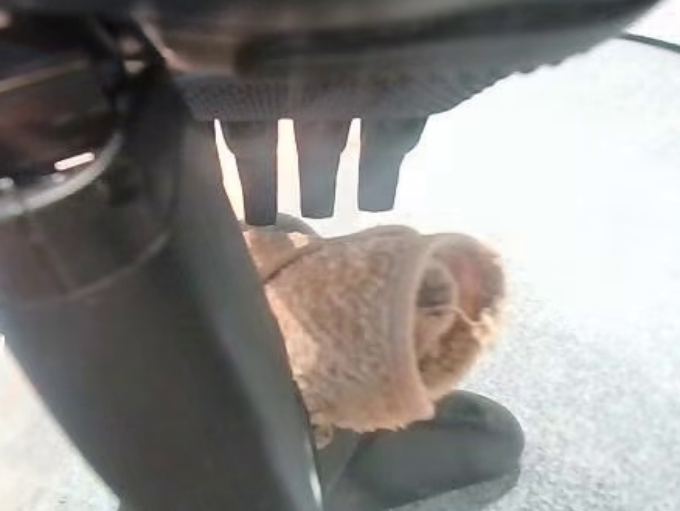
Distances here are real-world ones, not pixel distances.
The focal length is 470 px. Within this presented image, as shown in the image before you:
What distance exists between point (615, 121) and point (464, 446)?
471mm

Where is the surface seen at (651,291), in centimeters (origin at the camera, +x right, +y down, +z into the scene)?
(29.6, 3.4, 50.5)

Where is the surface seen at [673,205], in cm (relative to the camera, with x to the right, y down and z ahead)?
(34.4, -5.3, 54.9)

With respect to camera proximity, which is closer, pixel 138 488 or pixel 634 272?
pixel 138 488

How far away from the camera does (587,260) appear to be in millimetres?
557

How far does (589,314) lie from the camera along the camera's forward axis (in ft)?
1.703

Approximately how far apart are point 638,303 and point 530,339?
102 millimetres

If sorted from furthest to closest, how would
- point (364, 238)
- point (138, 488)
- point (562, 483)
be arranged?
point (562, 483) > point (364, 238) > point (138, 488)

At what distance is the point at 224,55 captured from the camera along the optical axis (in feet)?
0.182

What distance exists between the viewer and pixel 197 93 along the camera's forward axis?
0.063m

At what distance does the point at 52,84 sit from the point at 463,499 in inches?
19.96

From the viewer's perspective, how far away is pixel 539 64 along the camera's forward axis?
0.213 ft

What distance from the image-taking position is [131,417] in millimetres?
62

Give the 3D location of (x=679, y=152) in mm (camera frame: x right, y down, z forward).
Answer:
(374, -115, 586)

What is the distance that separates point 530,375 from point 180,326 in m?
0.507

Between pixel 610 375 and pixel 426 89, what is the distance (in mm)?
488

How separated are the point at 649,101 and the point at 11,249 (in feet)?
2.489

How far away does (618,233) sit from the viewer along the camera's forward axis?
21.92 inches

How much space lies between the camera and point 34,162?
0.164 ft

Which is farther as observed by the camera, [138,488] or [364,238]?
[364,238]

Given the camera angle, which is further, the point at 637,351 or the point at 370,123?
the point at 637,351

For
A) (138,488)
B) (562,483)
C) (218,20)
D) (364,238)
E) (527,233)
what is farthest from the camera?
(527,233)

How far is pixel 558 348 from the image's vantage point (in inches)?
20.15
